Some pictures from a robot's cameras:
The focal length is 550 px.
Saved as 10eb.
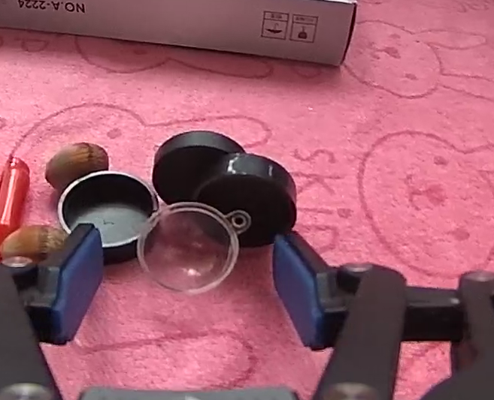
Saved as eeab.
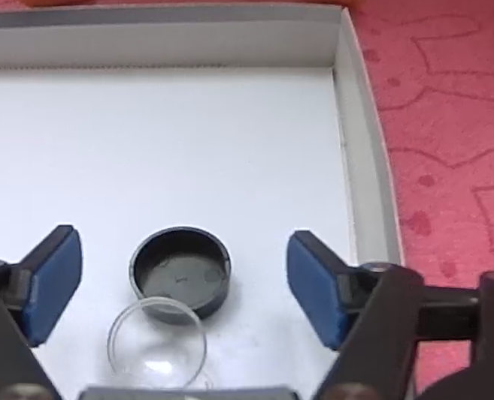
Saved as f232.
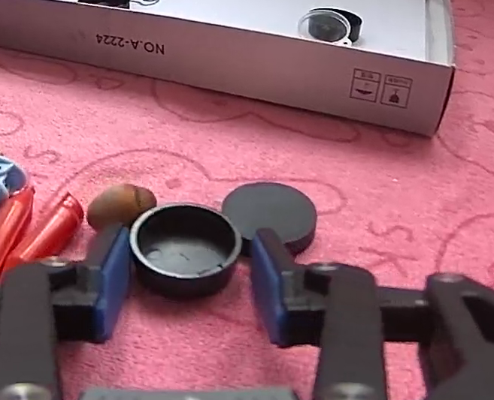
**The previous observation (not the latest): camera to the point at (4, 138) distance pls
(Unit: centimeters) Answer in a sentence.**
Along the camera's viewing axis, the point at (4, 138) is 24.2 cm out.

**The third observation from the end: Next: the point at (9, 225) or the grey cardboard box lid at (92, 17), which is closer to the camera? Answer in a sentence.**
Comparing how far the point at (9, 225) and the grey cardboard box lid at (92, 17) are from the camera, the nearer is the point at (9, 225).

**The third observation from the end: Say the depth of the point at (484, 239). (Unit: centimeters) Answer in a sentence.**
Relative to the camera, the point at (484, 239) sits at a depth of 20.6 cm.

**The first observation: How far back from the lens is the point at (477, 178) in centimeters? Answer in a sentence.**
The camera is separated from the point at (477, 178) by 23.1 cm.

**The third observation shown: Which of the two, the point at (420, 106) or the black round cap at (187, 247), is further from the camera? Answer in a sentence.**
From the camera's viewpoint, the farther of the point at (420, 106) and the black round cap at (187, 247) is the point at (420, 106).

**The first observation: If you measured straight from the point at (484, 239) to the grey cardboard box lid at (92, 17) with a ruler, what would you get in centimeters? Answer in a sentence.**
Measured in 3D, the distance from the point at (484, 239) to the grey cardboard box lid at (92, 17) is 21.5 cm.

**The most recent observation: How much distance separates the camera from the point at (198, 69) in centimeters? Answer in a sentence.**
From the lens, the point at (198, 69) is about 26.4 cm away.

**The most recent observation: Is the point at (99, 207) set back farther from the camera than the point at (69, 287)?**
Yes

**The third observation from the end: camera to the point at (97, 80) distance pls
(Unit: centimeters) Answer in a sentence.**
The camera sees the point at (97, 80) at a depth of 25.4 cm.

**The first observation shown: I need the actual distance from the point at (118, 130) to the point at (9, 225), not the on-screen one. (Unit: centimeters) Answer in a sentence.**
distance from the point at (118, 130) to the point at (9, 225) is roughly 7.2 cm

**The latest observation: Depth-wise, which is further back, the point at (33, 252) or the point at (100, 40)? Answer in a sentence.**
Given the point at (33, 252) and the point at (100, 40), the farther one from the lens is the point at (100, 40).

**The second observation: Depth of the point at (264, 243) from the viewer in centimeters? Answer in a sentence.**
The estimated depth of the point at (264, 243) from the camera is 20.8 cm.

